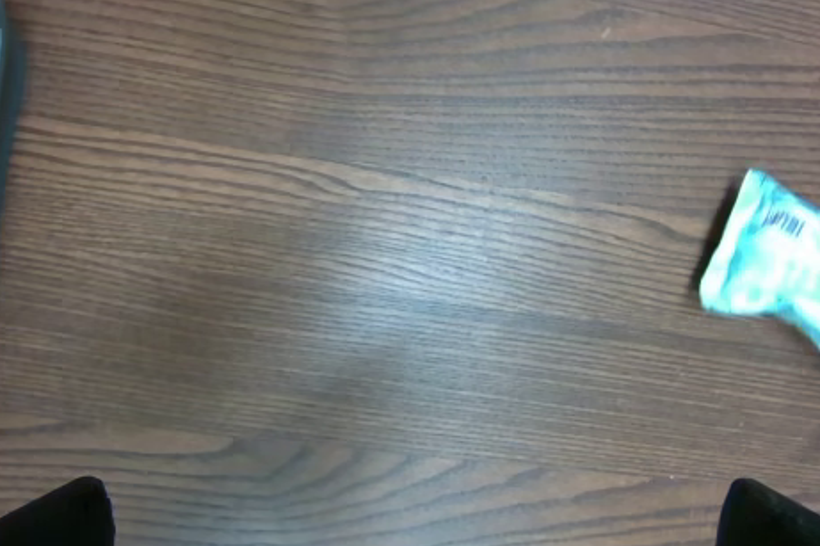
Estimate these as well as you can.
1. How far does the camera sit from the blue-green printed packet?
approx. 13.6 inches
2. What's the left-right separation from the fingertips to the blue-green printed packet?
right by 9.2 inches
